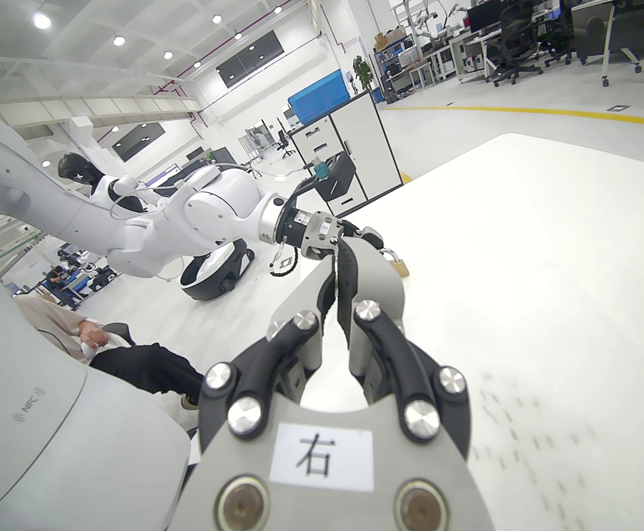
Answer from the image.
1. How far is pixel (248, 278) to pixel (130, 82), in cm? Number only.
579
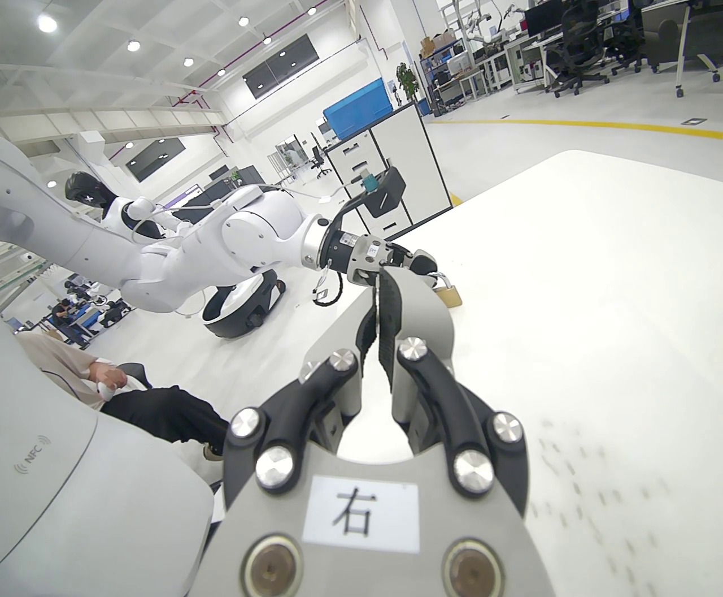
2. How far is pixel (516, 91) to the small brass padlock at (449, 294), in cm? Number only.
619
